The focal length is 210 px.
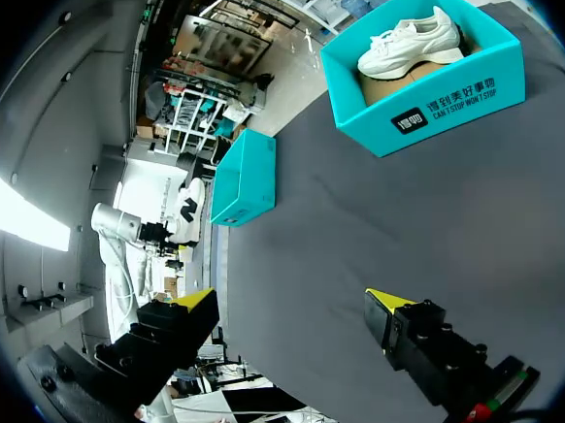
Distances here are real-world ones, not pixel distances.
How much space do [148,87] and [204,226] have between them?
262.4cm

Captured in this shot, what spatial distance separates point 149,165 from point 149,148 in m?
0.467

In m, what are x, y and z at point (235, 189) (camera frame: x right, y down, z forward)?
(-0.247, -0.115, 1.050)

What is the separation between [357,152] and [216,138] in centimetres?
410.5

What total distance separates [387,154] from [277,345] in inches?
25.46

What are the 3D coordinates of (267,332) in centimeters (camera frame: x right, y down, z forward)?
(-5.8, 42.8, 63.3)

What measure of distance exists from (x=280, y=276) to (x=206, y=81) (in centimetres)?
328.6

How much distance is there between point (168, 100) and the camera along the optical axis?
2789 mm

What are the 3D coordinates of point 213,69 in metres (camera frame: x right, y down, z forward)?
(-1.227, -2.463, 2.759)

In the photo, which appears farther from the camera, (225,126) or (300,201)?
(225,126)

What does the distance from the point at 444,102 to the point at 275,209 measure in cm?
59.6

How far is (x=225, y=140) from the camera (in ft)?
6.014

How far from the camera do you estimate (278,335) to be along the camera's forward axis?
578 millimetres

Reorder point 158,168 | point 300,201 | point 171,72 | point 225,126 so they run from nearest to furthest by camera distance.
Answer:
point 300,201, point 171,72, point 225,126, point 158,168

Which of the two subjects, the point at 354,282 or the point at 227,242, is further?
the point at 227,242

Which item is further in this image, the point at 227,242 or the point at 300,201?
the point at 227,242

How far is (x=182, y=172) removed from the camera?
444.5cm

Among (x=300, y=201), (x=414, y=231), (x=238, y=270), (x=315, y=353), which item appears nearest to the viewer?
(x=414, y=231)

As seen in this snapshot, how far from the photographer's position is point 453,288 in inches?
8.65

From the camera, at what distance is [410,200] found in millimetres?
320

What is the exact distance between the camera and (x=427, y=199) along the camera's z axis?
29.1 cm

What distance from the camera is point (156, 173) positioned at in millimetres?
4271

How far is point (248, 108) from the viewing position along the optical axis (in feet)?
10.232
